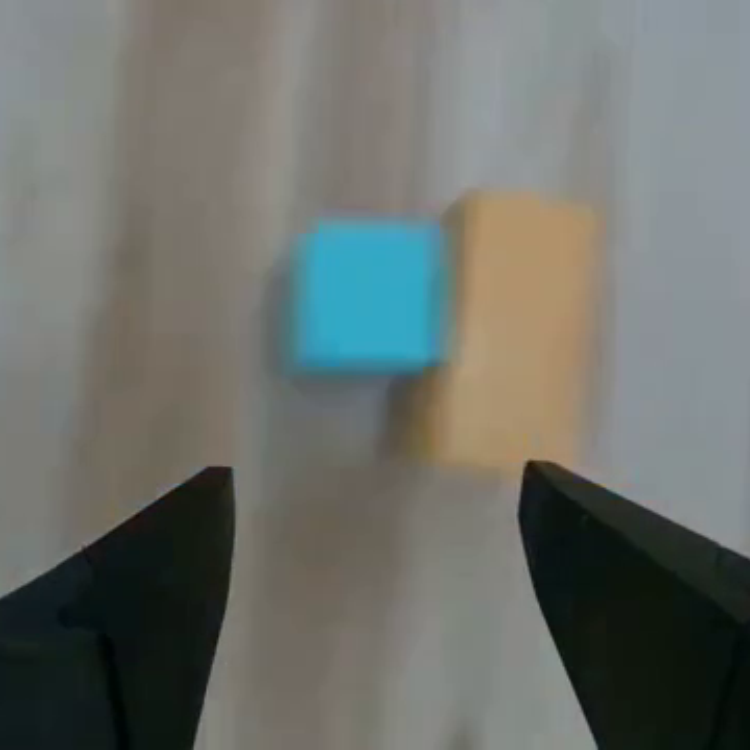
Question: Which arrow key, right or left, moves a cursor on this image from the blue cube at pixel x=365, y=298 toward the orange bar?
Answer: right

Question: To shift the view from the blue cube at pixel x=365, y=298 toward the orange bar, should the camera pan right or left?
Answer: right

